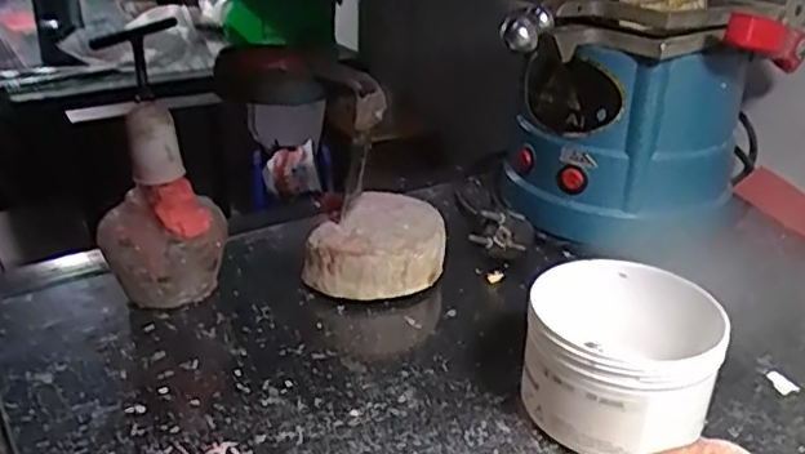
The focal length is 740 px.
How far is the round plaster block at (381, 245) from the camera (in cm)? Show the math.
Endpoints: (305, 245), (446, 245)
Real size: about 9.3 cm
Size in the image = 446 - 305 = 141 px
Distance from the camera = focal length * real size / size in the image = 740 * 9.3 / 141 = 48.8 cm
